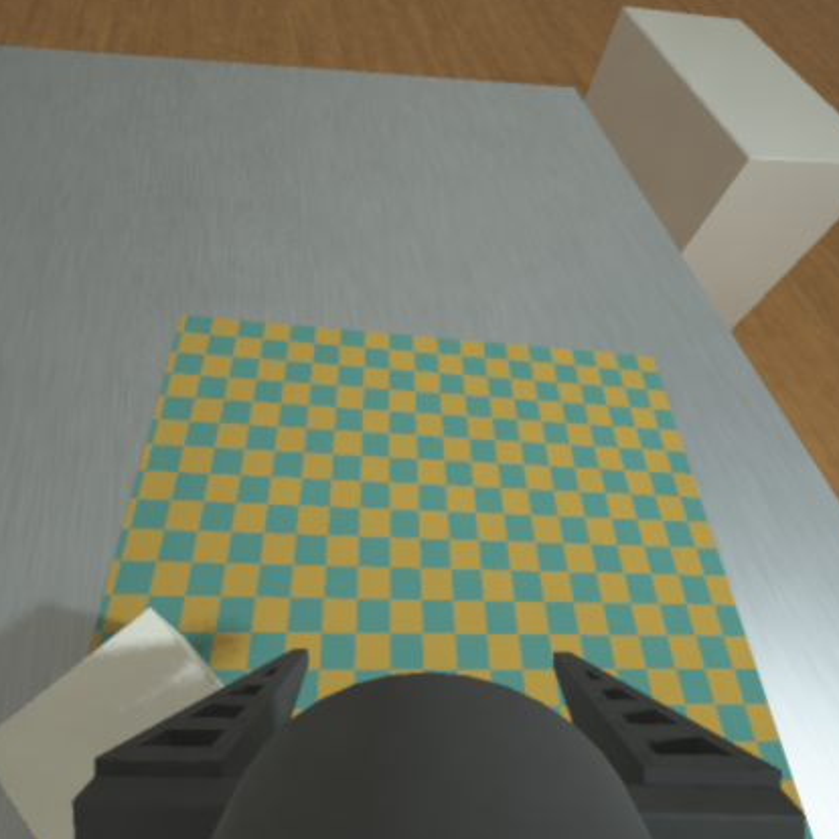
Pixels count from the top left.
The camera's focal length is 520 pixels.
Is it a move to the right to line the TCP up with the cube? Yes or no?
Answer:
no
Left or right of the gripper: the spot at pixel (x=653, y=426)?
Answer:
right
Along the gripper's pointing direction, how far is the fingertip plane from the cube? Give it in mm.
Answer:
7
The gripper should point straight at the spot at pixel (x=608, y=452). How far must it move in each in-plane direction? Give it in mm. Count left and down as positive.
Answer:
-98, -38
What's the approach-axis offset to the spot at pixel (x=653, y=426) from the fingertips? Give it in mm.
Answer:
175
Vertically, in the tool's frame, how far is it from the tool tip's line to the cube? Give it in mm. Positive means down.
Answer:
24
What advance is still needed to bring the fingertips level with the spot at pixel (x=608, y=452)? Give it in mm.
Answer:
159
